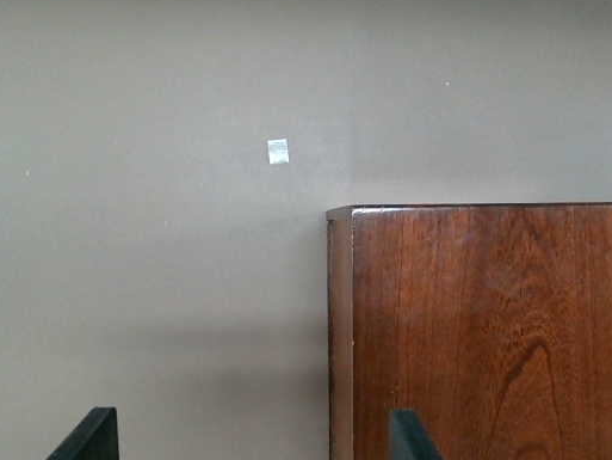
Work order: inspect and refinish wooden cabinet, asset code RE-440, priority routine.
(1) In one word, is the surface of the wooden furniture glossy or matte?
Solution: Glossy
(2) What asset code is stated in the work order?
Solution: RE-440
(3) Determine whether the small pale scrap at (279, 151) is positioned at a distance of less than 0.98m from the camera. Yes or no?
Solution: Yes.
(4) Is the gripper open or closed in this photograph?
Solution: It is open.
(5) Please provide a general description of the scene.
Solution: A polished, reddish-brown wooden piece of furniture stands at the lower right against a plain greyish wall. A small pale square is attached to the wall, which also bears a few tiny white specks. Two dark gripper fingertips are visible along the bottom edge of the image.
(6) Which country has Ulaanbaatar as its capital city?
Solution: Ulaanbaatar is the capital city of Mongolia.
